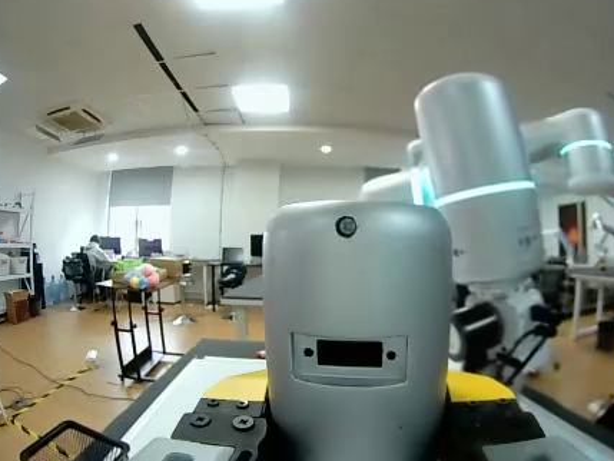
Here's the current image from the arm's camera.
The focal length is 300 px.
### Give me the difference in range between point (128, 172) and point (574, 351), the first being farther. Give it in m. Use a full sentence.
The difference in camera distance, point (128, 172) minus point (574, 351), is 3.27 m.

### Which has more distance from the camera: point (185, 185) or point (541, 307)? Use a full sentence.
Of the two, point (541, 307) and point (185, 185), the farther is point (185, 185).

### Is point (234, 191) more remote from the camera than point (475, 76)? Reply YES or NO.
YES

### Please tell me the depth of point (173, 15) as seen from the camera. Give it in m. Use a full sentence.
Point (173, 15) lies at roughly 1.65 m from the camera.

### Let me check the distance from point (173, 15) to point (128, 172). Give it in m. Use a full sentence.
Taking depth into account, point (173, 15) and point (128, 172) are 4.25 m apart.

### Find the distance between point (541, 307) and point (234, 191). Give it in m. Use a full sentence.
From point (541, 307) to point (234, 191) it is 5.09 m.

